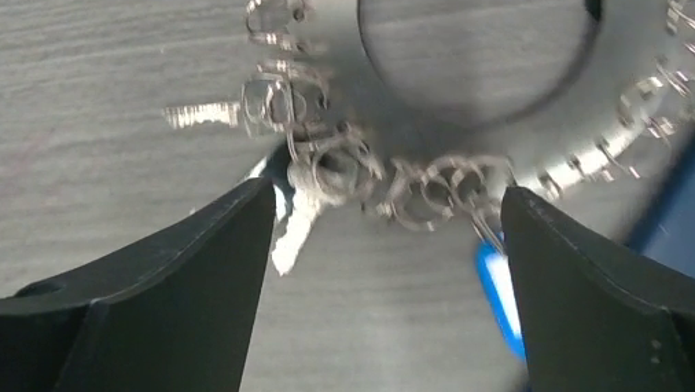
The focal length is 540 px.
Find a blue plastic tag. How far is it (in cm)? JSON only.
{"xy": [498, 288], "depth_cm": 19.7}
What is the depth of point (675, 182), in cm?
18.8
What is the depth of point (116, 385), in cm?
6.7
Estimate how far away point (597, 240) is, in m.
0.101
